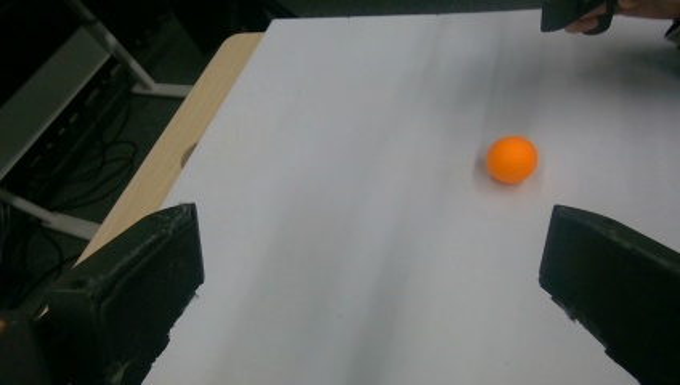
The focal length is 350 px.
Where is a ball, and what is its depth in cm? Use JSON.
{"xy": [512, 159], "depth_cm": 28.5}
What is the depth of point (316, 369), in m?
0.273
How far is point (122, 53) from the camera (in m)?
1.603
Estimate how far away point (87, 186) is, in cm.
153.5
